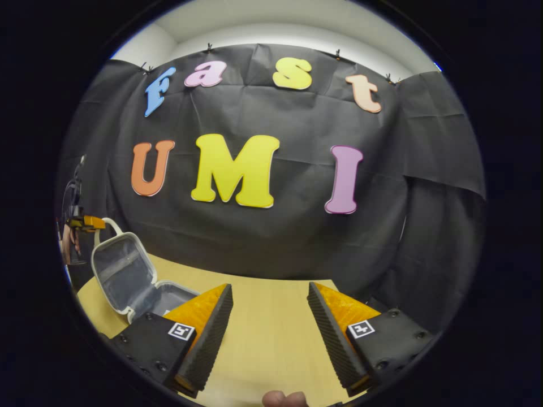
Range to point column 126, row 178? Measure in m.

About 0.808 m

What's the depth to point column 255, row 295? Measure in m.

About 0.690 m

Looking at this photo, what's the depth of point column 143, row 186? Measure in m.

About 0.817 m

